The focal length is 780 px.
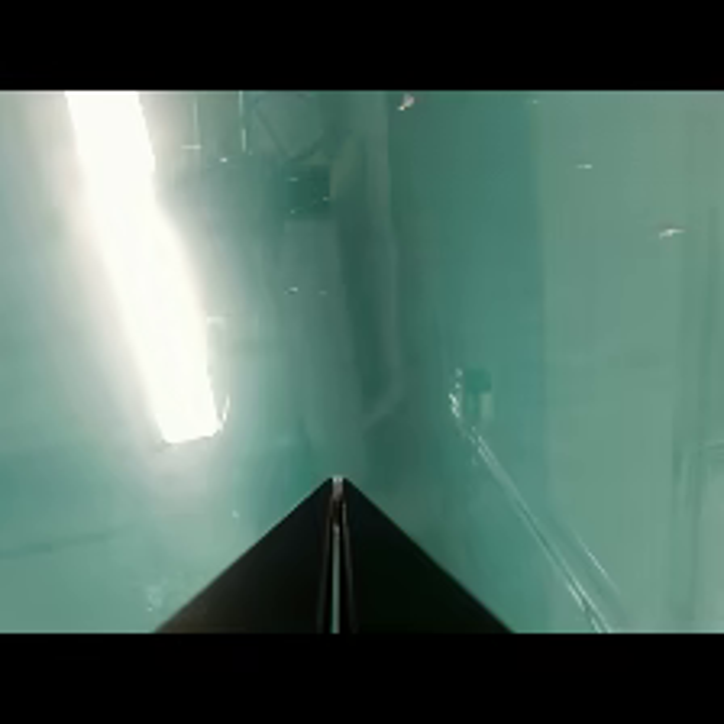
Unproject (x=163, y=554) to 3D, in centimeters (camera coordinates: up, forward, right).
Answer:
(-8.9, 38.5, -8.6)

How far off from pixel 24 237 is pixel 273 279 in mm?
103

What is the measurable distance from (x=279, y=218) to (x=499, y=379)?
13.1cm

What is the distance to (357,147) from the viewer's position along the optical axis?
322 millimetres

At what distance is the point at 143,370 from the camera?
1.138 feet

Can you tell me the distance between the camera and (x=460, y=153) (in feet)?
1.077

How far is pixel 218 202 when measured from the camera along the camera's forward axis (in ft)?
1.059

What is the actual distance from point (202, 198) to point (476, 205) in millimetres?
118

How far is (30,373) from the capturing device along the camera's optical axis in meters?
0.337

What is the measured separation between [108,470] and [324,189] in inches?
6.42

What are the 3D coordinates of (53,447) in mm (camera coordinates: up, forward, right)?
(-33, 352, -129)

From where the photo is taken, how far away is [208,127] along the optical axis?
0.311m

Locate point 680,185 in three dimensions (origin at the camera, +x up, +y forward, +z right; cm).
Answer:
(8.4, 34.3, 15.2)

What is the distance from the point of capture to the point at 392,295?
35.0 cm

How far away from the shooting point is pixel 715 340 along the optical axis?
14.80 inches

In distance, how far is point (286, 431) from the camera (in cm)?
36.9

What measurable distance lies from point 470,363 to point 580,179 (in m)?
0.096

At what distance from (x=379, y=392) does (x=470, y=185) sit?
0.103m
